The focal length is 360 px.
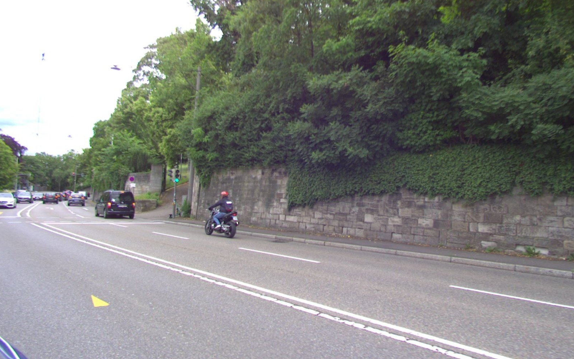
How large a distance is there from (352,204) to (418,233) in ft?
9.22

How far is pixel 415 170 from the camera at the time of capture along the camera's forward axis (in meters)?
11.4

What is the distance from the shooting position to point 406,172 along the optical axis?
1159 cm

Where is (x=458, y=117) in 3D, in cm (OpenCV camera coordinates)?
(523, -184, 1076)

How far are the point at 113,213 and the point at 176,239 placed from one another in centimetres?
1298

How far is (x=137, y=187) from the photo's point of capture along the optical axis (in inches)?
1390

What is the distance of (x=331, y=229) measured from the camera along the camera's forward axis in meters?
13.8

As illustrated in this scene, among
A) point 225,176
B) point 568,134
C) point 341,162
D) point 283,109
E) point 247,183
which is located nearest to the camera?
point 568,134

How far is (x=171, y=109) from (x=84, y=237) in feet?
76.6

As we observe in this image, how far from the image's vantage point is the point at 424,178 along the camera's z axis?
11129mm

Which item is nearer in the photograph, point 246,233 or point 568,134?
point 568,134

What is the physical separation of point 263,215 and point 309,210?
305cm

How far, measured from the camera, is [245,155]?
718 inches

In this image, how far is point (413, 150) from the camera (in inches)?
451

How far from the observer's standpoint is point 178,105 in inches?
1325

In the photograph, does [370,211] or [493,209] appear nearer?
[493,209]

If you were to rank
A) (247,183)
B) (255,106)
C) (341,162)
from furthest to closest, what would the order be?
(247,183) → (255,106) → (341,162)

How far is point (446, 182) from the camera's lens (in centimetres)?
1076

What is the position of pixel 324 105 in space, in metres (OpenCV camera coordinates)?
(1.39, -2.64, 13.11)

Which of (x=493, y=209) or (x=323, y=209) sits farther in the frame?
(x=323, y=209)

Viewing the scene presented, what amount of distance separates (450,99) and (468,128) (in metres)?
1.13

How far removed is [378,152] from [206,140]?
11415mm

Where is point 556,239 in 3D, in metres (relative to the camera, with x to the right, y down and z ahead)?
(6.74, 1.46, 8.64)
